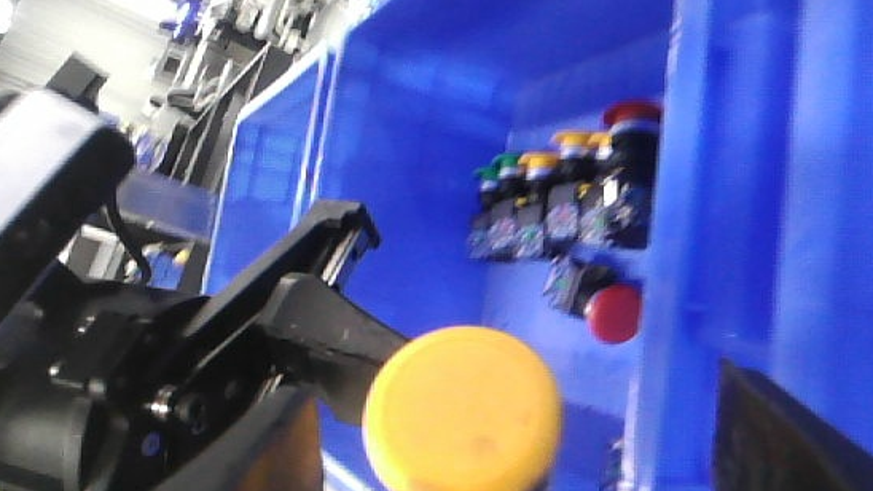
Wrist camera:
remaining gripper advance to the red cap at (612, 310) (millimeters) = 329
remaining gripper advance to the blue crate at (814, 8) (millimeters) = 112
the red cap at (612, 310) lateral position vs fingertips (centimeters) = 6.3 to the right
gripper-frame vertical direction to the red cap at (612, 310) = down
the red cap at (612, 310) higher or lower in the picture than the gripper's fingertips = higher
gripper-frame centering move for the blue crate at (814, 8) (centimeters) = 7.7 to the right and 5.1 up
